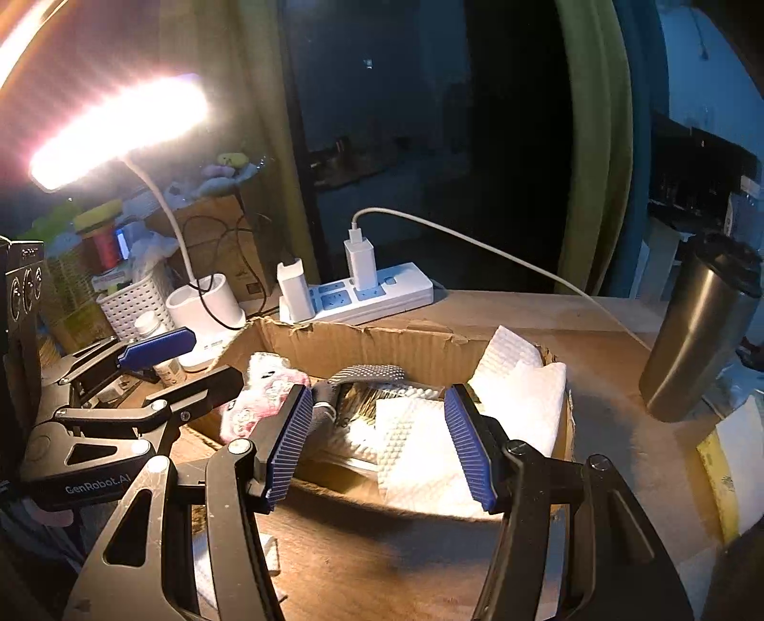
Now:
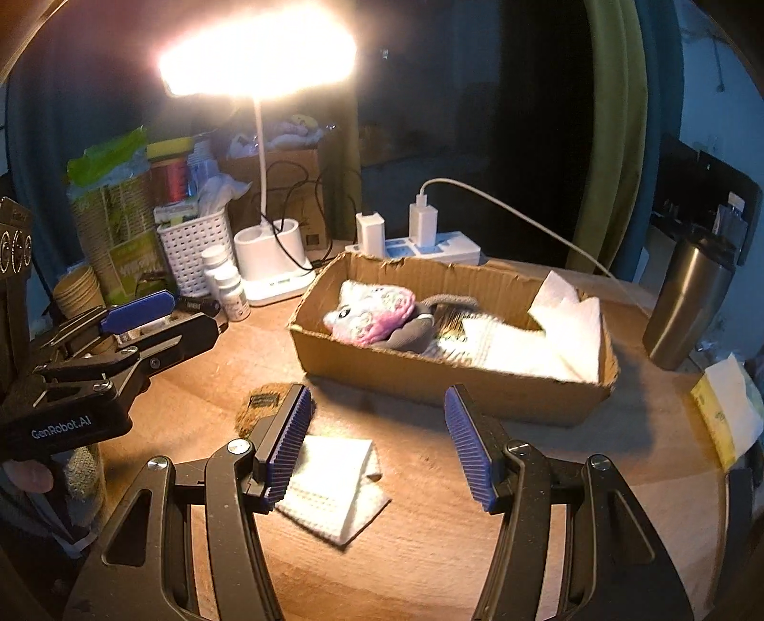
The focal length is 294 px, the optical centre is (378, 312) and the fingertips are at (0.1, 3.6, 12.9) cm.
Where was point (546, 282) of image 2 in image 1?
[494, 341]
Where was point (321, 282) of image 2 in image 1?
[225, 356]
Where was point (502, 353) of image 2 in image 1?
[420, 448]
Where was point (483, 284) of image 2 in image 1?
[410, 350]
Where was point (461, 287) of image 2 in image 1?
[384, 354]
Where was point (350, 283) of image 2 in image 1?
[258, 356]
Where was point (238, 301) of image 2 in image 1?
[169, 371]
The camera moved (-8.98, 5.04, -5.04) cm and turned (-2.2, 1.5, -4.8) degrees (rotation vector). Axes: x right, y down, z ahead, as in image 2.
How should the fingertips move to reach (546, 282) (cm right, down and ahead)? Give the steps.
Match in image 1: (494, 341)
Lens distortion: too large to triangulate
Depth by eye ~ 25.8 cm
Right of the camera ~ 16.8 cm
Down from the camera ~ -3.0 cm
From the fingertips = (right, down, depth) - fingertips = (16.8, -3.0, 25.8) - (0.1, 3.6, 12.9) = (16.7, -6.6, 12.9) cm
Is that point where the fingertips would close? no
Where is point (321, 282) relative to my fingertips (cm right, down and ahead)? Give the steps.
Match in image 1: (225, 356)
Lens distortion: too large to triangulate
Depth by eye ~ 27.8 cm
Right of the camera = (x - centre x) * depth / focal length = (321 - 378) * 27.8 / 294 = -5.4 cm
Down from the camera = (y - centre y) * depth / focal length = (282 - 312) * 27.8 / 294 = -2.8 cm
From the fingertips = (right, down, depth) - fingertips = (-5.4, -2.8, 27.8) - (0.1, 3.6, 12.9) = (-5.5, -6.4, 14.9) cm
Is that point where the fingertips would close? no
